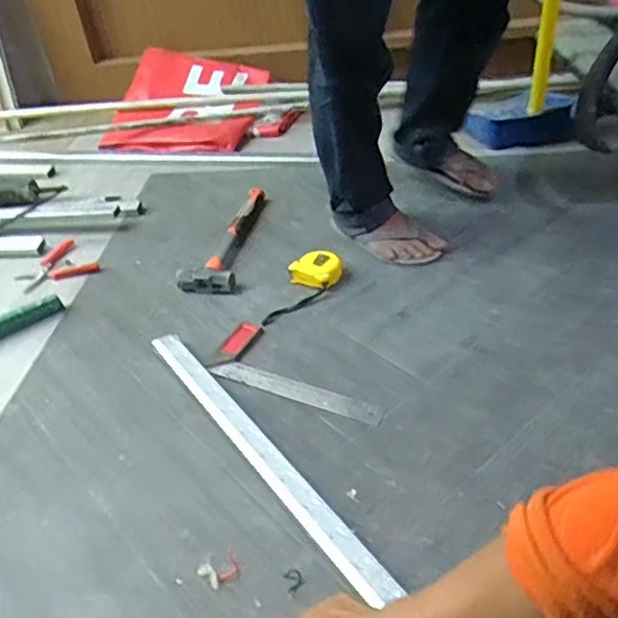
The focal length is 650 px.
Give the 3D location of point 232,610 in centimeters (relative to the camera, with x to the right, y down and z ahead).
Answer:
(-8.4, 33.0, 71.4)

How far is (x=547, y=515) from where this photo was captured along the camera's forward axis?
37.8 cm

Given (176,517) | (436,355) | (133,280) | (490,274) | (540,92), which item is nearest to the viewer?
(176,517)

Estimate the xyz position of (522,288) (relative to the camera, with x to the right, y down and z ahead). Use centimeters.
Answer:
(35.3, -3.4, 107.6)

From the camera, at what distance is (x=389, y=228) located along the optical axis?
1.198 metres

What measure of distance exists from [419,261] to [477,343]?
23.3 centimetres

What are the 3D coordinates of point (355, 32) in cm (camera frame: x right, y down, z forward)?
(6.7, -40.0, 94.4)

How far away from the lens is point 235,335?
3.501 feet

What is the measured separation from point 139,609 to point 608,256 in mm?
901

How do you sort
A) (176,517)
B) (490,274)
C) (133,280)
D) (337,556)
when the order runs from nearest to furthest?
1. (337,556)
2. (176,517)
3. (490,274)
4. (133,280)

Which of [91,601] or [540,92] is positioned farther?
[540,92]

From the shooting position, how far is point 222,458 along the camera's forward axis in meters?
0.875

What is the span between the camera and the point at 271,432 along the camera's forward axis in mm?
890

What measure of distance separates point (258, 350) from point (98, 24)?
4.794 ft

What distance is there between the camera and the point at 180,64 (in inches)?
71.15

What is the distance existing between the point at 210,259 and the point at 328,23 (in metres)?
0.463

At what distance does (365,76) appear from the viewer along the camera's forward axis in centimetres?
101.4

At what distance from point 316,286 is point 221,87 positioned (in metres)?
0.875

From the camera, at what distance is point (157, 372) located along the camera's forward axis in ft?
3.354

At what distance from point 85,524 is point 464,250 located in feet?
2.528

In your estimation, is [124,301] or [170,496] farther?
[124,301]

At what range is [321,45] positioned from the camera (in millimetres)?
985

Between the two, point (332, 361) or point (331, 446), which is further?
point (332, 361)
